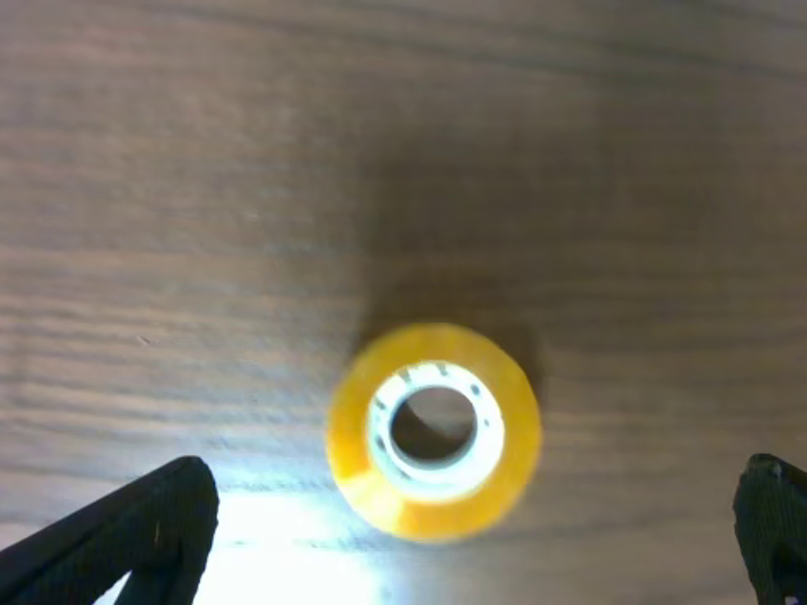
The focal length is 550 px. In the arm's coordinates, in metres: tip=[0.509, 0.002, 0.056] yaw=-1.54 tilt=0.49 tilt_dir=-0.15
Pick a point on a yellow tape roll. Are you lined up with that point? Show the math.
Yellow tape roll: pixel (432, 501)
Spot straight below the gripper: (446, 430)
Gap right in the picture: about -0.004 m
Gap up in the picture: about -0.015 m
Picture right, in the arm's axes = (cos(yaw), sin(yaw)) = (cos(-1.54), sin(-1.54)) = (0.031, -1.000)
Picture up, in the arm's axes = (-sin(yaw), cos(yaw)) = (1.000, 0.031)
Move = gap right * picture right + gap up * picture up = -0.004 * (0.031, -1.000) + (-0.015) * (1.000, 0.031) = (-0.015, 0.004) m
New position = tip + move = (0.509, 0.002) + (-0.015, 0.004) = (0.494, 0.006) m
Distance to move = sqrt((-0.015)^2 + 0.004^2) = 0.016 m
Lined up (within 0.02 m)? 0.016 < 0.02, so yes
